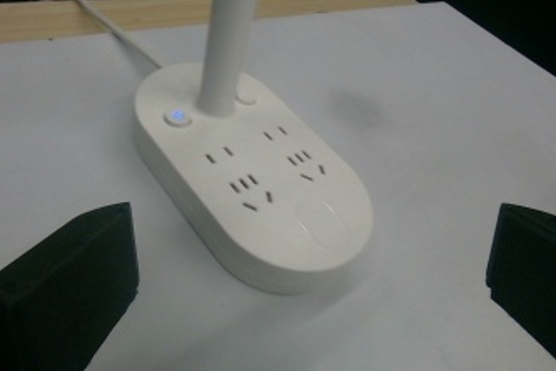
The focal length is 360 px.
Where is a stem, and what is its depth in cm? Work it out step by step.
Location: (222, 47)
Opposite edges: (208, 48), (244, 54)
Size in the image = √((244 − 208)² + (54 − 48)²) = 36 px
Actual size ≈ 2.0 cm
Depth = focal length × actual size / size in the image = 360 × 2.0 / 36 = 20.0 cm
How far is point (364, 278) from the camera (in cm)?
21.9
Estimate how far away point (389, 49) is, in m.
0.428
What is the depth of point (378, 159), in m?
0.294
